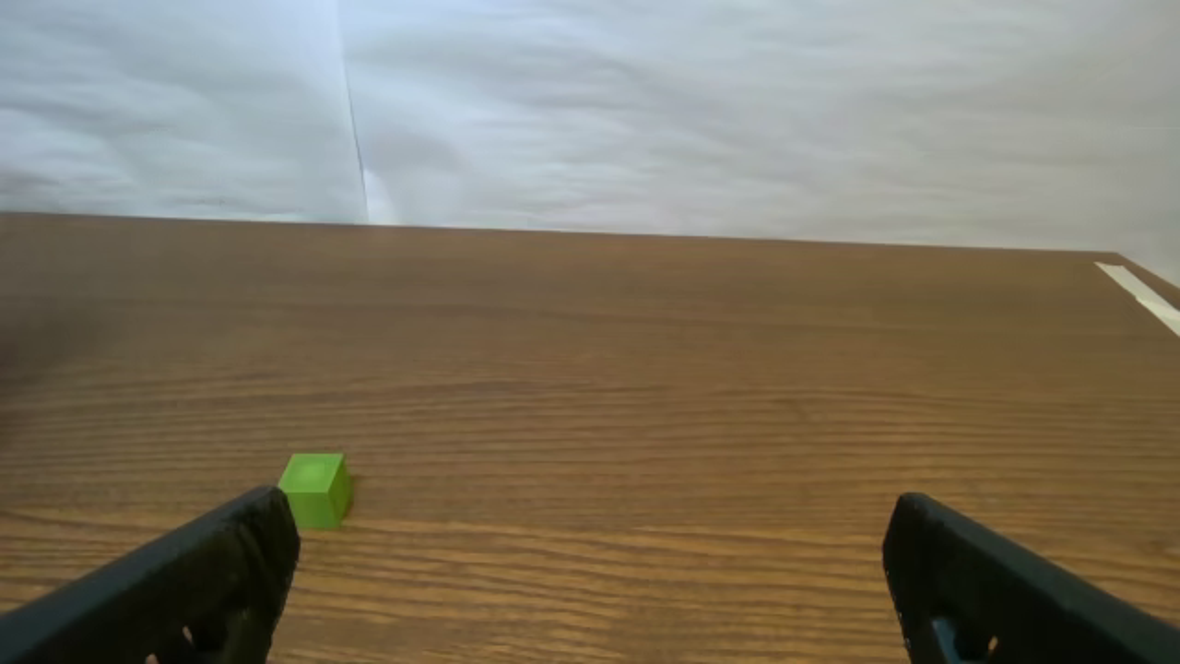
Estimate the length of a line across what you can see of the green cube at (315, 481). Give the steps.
True size ~ 3.7 cm
Endpoints: (315, 454), (315, 528)
Size in the image = 528 - 454 = 74 px
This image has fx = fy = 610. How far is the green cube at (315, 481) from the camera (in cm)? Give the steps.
Depth = focal length * true size / size in the image = 610 * 3.7 / 74 = 30.5 cm
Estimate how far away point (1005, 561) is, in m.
0.074
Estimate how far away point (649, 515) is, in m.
0.317
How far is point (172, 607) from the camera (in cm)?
7.1
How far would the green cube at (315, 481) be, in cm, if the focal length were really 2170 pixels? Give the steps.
Depth = focal length * true size / size in the image = 2170 * 3.7 / 74 = 108.5 cm
